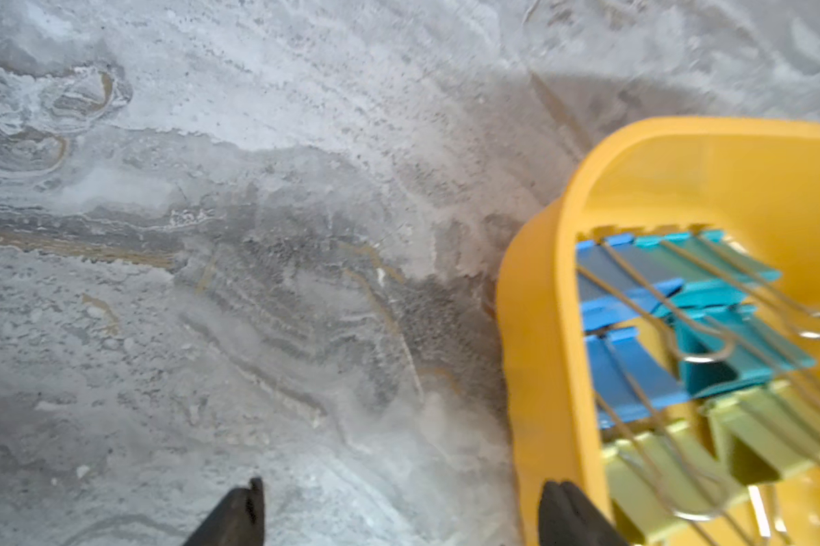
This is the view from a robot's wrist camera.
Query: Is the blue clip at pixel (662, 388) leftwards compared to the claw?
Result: no
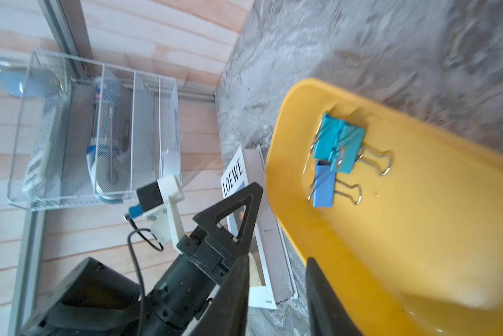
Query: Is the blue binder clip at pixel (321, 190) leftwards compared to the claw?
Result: no
